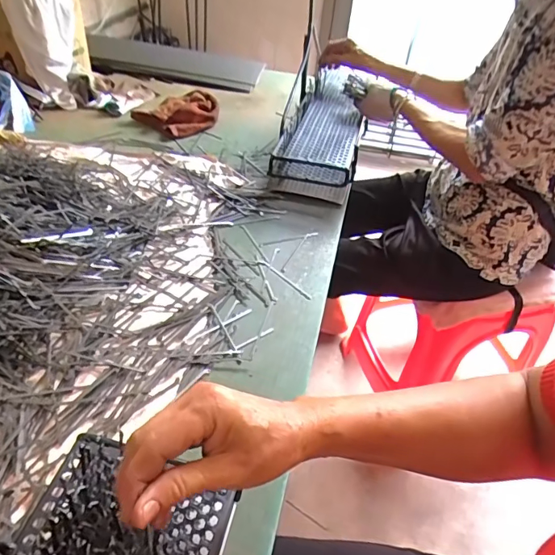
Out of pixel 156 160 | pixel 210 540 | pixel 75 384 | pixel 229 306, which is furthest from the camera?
pixel 156 160

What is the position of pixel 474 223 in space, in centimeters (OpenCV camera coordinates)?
(36.4, -10.1, 83.6)

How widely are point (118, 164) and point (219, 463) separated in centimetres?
80.5

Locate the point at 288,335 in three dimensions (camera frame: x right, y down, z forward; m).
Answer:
(0.015, 0.080, 0.626)

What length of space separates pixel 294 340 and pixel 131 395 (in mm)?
219

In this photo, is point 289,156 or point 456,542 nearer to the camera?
point 289,156

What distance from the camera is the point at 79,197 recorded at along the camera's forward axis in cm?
77.8

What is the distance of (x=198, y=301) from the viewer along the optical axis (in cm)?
66.1

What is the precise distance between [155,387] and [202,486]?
293 mm

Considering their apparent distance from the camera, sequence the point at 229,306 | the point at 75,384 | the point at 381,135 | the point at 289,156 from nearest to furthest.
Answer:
the point at 75,384
the point at 229,306
the point at 289,156
the point at 381,135

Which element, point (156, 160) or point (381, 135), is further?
point (381, 135)

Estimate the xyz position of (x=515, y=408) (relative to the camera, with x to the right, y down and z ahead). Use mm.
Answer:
(186, 102, 353)

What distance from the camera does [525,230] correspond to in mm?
809

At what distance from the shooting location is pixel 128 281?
67.7cm

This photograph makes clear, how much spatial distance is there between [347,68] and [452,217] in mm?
475

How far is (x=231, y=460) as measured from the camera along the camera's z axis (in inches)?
10.75

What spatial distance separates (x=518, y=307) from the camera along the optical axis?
3.078ft

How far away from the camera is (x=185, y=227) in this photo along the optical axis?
779mm

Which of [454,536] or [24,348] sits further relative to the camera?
[454,536]

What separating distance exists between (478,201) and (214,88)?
875mm

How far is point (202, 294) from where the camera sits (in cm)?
67.1

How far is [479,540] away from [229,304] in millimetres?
838

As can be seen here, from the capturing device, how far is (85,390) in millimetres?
527
